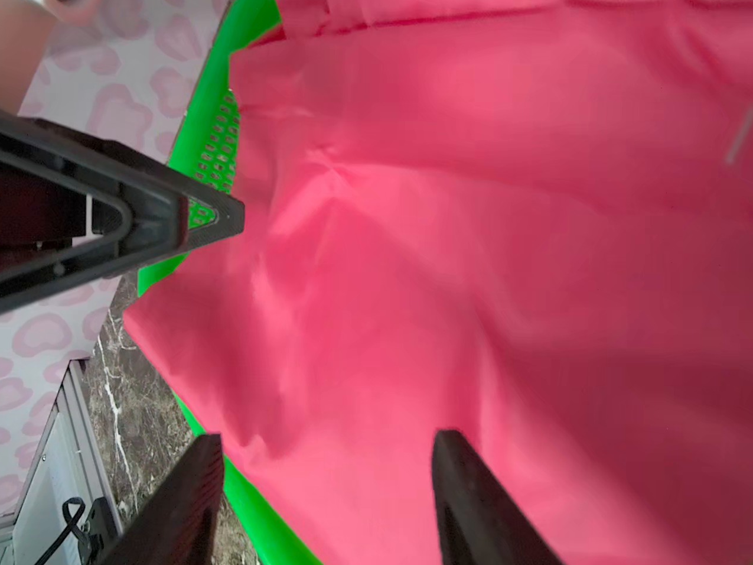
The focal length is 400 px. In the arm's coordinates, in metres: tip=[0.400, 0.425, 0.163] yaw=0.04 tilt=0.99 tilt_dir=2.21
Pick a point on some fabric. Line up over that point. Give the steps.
Fabric: at (561, 187)
Spot straight below the gripper: (455, 423)
Offset right in the image ≈ 0.047 m
Offset up in the image ≈ 0.078 m
Image right, in the arm's axes = (cos(yaw), sin(yaw)) = (cos(0.04), sin(0.04)) = (0.999, 0.040)
Image up, in the arm's axes = (-sin(yaw), cos(yaw)) = (-0.040, 0.999)
Move = offset right × image right + offset up × image up = 0.047 × (0.999, 0.040) + 0.078 × (-0.040, 0.999) = (0.044, 0.080) m
New position = tip + move = (0.400, 0.425) + (0.044, 0.080) = (0.444, 0.505) m
Distance to move = √(0.044² + 0.080²) = 0.091 m
Lined up before moving (within 0.02 m)? 0.091 ≥ 0.02, so no
